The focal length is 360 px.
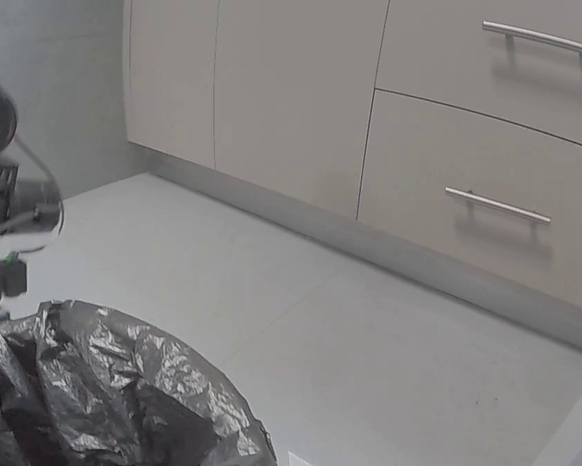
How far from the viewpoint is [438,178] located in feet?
1.63

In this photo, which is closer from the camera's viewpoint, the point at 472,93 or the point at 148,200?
the point at 472,93

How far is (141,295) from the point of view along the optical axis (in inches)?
24.83

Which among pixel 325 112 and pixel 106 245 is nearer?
pixel 325 112

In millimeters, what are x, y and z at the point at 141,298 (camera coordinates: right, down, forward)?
(-257, 102, 621)

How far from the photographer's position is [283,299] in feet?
2.02

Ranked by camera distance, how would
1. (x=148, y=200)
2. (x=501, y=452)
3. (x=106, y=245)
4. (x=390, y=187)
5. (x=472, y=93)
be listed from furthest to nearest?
1. (x=148, y=200)
2. (x=106, y=245)
3. (x=390, y=187)
4. (x=472, y=93)
5. (x=501, y=452)

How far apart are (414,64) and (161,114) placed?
2.210ft

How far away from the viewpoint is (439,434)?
0.37 m

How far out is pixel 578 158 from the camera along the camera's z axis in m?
0.35

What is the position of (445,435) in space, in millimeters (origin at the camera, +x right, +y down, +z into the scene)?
(172, 246, 363)

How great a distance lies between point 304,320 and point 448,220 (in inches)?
10.81

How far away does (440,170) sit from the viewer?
1.614 ft

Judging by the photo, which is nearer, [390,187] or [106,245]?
[390,187]

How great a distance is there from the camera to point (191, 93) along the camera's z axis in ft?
2.68

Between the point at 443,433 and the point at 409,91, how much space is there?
18.38 inches

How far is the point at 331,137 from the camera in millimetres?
605

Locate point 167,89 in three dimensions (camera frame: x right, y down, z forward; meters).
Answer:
(-0.309, -0.336, 0.876)

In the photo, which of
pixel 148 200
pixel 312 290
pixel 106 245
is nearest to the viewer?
pixel 312 290

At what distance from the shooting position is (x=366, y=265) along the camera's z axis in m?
0.71

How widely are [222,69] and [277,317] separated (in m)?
0.49

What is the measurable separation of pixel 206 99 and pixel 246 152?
158 mm

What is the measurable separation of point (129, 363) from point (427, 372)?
1.348 ft
